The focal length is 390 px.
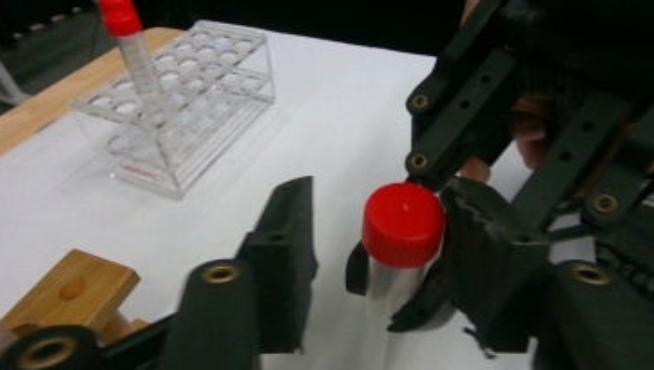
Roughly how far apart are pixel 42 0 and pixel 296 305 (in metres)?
2.529

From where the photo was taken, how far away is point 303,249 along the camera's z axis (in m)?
0.086

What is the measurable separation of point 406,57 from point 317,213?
0.268m

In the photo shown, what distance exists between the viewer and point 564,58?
0.392ft

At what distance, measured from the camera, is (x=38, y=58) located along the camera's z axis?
184.0 cm

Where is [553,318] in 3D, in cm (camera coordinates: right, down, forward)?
(3.8, 2.2, 6.3)

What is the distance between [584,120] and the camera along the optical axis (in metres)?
0.114

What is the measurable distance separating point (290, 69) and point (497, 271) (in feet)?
1.420

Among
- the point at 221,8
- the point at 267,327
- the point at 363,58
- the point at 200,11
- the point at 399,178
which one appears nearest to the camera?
the point at 267,327

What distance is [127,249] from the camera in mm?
291

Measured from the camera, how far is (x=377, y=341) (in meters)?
0.132

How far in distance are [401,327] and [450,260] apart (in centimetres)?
3.2

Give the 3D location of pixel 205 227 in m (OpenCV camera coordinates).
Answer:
(-0.092, 0.033, 0.303)

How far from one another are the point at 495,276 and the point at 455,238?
2.2 centimetres

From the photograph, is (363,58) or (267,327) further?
(363,58)

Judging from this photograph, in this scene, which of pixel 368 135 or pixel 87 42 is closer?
pixel 368 135

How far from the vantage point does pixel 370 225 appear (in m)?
0.105

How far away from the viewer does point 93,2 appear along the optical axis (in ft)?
7.310

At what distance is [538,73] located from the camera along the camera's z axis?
0.135 meters

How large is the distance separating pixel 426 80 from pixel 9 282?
0.998ft

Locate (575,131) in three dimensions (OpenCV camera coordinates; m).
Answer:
(0.074, -0.016, 0.114)

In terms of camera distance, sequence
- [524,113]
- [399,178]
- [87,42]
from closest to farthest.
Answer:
1. [524,113]
2. [399,178]
3. [87,42]

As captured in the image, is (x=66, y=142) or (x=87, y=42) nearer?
(x=66, y=142)
